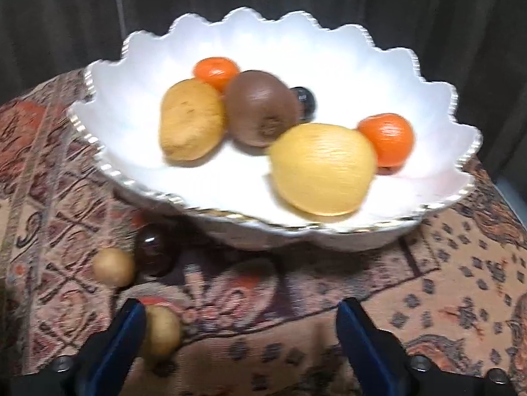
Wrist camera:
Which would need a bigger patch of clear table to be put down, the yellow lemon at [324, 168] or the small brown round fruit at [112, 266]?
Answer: the yellow lemon
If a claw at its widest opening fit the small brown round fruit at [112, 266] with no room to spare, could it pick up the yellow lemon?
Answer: no
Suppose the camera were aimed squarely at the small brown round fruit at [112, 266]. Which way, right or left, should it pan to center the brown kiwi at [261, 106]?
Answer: right
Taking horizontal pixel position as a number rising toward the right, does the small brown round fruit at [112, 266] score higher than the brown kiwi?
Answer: no
